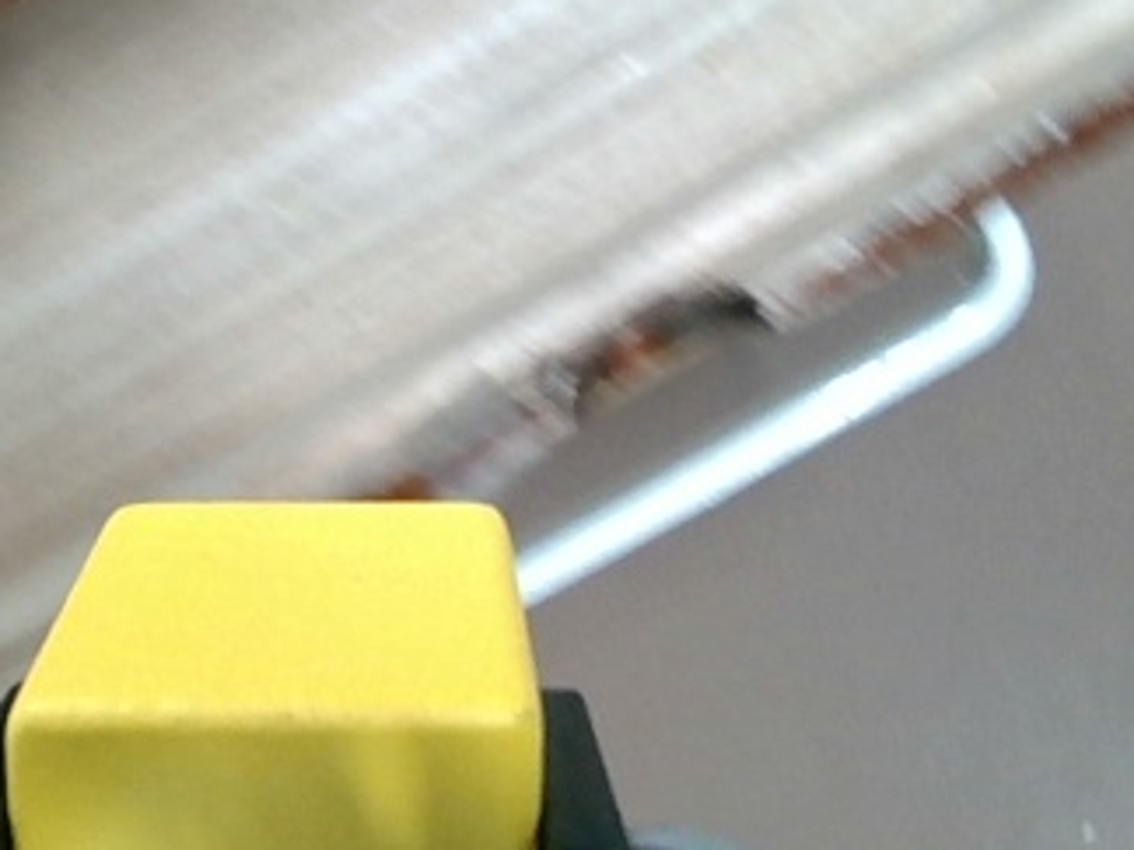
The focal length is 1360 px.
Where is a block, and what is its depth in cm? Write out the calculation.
Pixel: (271, 736)
Edge pixels: (12, 804), (537, 804)
Size in the image = 537 - 12 = 525 px
Physical size ≈ 4.8 cm
Depth = focal length * physical size / size in the image = 1360 * 4.8 / 525 = 12.4 cm
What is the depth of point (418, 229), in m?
0.298
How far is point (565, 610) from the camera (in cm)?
42.7
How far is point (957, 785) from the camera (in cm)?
43.4
